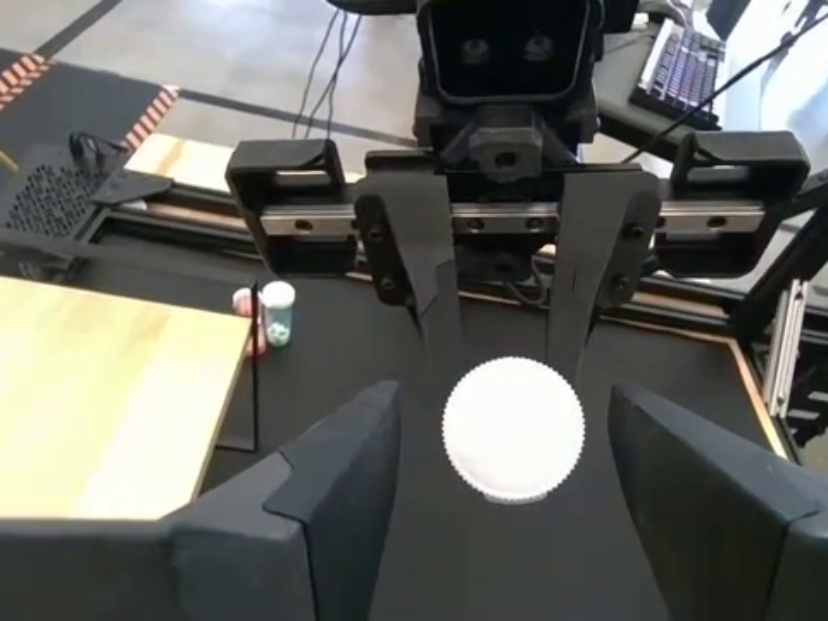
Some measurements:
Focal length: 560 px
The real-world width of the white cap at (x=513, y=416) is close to 1 in.
